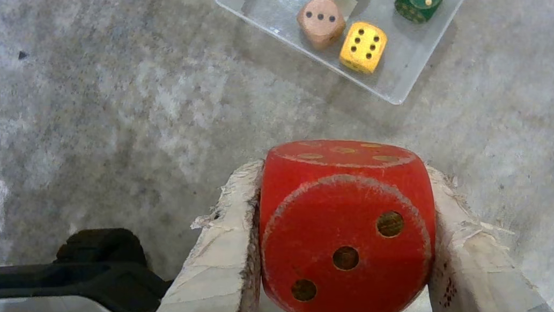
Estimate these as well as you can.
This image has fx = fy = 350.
Is the width of the yellow die at (x=365, y=40) under 29 millimeters? (yes/no) -> No.
Would moving the yellow die at (x=365, y=40) left or right bring it to the horizontal centre of the image? -> Left.
From the yellow die at (x=365, y=40), in which camera directions and by how much does the pinkish-tan die at (x=320, y=16) lie? Left/right, up/down, forward/back please. -> Left 57 millimeters, then up 29 millimeters, then back 0 millimeters.
